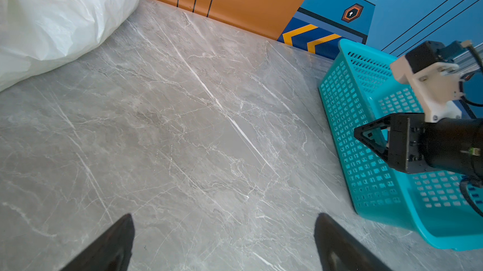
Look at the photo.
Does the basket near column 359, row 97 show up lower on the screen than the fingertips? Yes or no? No.
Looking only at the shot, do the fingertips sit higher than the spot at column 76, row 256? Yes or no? Yes.
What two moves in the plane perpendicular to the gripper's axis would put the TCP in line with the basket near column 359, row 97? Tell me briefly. It's 240 mm right and 33 mm down.
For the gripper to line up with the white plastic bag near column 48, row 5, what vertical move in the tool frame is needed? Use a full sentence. The up/down offset of the white plastic bag from the tool axis, in the tool frame, is 99 mm up.
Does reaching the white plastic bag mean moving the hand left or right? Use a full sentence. The lateral correction needed for the white plastic bag is to the left.
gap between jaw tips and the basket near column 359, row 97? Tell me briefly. The basket sits 352 mm from the gripper's fingertips.
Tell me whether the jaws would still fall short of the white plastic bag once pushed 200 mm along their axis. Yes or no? no
